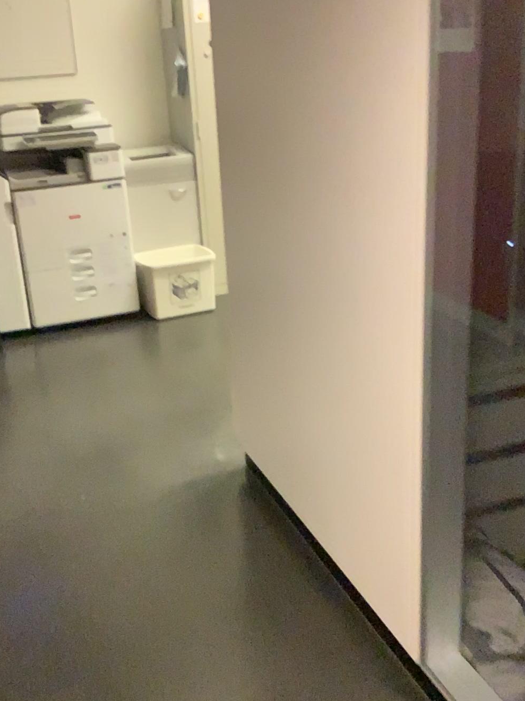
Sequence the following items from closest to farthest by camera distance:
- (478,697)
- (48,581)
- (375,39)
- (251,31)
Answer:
1. (375,39)
2. (478,697)
3. (251,31)
4. (48,581)

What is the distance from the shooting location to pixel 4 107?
4705 millimetres

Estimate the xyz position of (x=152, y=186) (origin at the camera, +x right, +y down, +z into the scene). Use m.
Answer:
(-0.61, -0.90, 4.68)

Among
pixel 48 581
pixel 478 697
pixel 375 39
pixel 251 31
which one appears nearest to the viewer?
pixel 375 39

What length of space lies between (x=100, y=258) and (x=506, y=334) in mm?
2782

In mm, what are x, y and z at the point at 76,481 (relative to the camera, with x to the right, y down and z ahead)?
(-655, 461, 2968)

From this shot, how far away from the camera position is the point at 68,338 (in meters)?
4.42

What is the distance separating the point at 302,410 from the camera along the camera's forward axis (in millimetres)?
2318

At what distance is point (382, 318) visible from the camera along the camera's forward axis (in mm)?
1789

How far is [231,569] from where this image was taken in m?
2.44

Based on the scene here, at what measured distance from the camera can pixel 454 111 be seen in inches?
57.9

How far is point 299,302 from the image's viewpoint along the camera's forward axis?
221cm

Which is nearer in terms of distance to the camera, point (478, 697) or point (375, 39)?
point (375, 39)

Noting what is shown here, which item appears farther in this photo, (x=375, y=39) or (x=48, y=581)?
(x=48, y=581)

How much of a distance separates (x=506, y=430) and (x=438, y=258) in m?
0.78

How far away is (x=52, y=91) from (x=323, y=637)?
3.71 meters

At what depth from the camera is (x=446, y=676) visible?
182 centimetres

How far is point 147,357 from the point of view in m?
4.11

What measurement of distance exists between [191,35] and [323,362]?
3.00 metres

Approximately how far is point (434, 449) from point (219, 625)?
2.75 ft

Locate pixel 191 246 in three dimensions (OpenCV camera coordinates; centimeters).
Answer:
(-40, -59, 480)

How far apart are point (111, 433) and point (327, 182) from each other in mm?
1729
